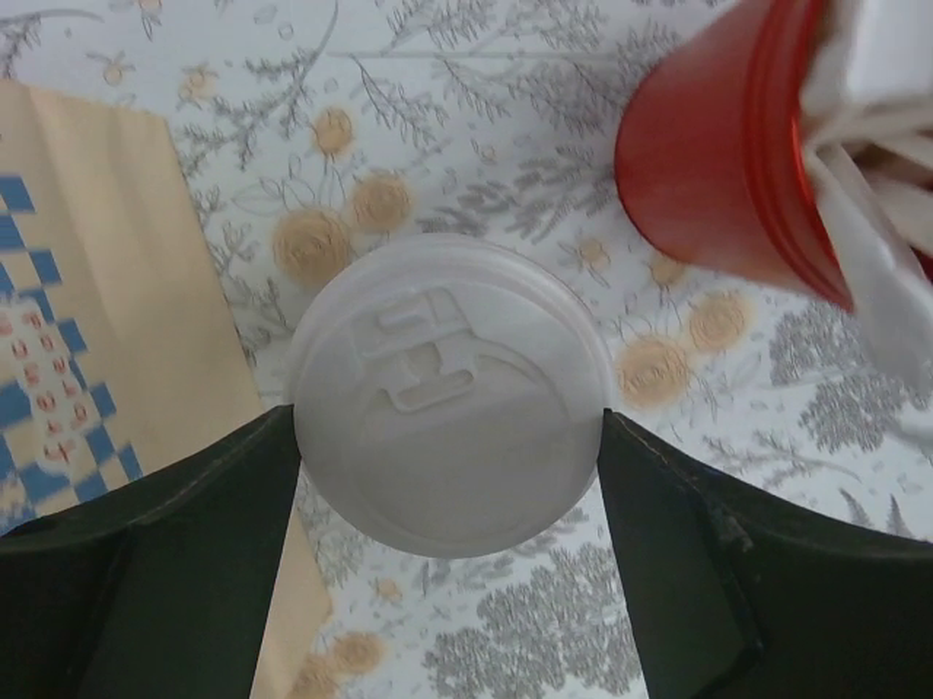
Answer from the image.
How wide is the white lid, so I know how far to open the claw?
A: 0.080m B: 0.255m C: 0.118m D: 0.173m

A: 0.080m

